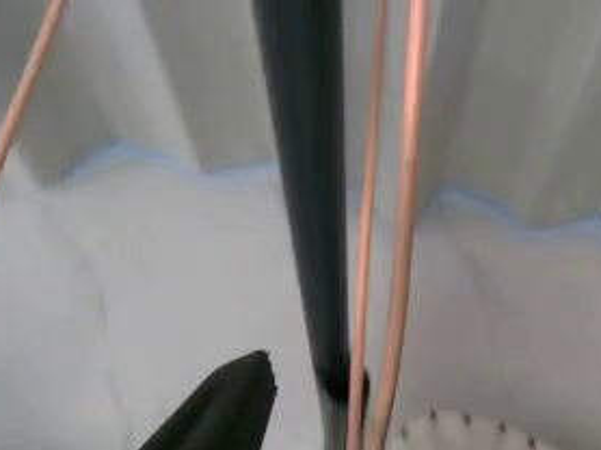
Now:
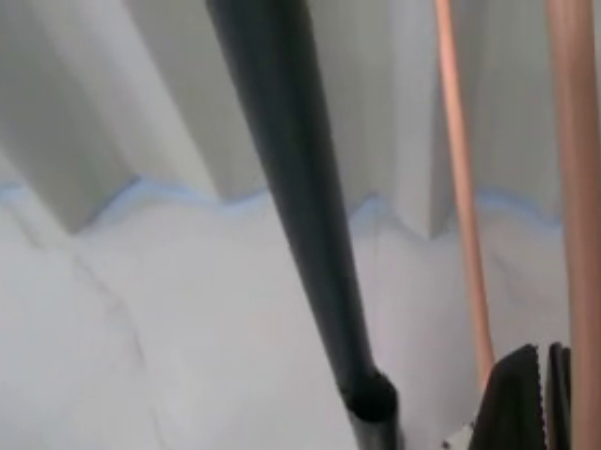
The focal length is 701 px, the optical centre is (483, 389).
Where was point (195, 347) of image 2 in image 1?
[160, 313]
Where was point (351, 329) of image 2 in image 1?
[334, 311]
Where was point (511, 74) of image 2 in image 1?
[499, 81]
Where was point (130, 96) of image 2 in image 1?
[119, 56]
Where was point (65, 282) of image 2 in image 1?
[33, 234]
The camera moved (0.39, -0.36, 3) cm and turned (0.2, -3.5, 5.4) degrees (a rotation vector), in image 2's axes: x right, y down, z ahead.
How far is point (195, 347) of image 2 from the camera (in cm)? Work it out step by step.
Match in image 1: (160, 313)
Lens distortion: small
With the camera's turn undone = (160, 313) rotated by (-0.2, 3.5, -5.4) degrees = (205, 345)
Parallax in x = 205 - 195 = 10 px
Pixels from centre = 205 - 483 = -278 px
Depth = (focal length * move right - pixels from centre * move ahead) / parallax = (701 * 0.39 - (-278) * 3) / 10 = (273.39 - (-834)) / 10 = 1107.39 / 10 = 110.7 cm
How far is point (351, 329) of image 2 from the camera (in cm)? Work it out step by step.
Match in image 1: (334, 311)
Lens distortion: small
With the camera's turn undone = (334, 311) rotated by (-0.2, 3.5, -5.4) degrees = (372, 327)
Parallax in x = 372 - 351 = 21 px
Pixels from centre = 372 - 483 = -111 px
Depth = (focal length * move right - pixels from centre * move ahead) / parallax = (701 * 0.39 - (-111) * 3) / 21 = (273.39 - (-333)) / 21 = 606.39 / 21 = 28.9 cm
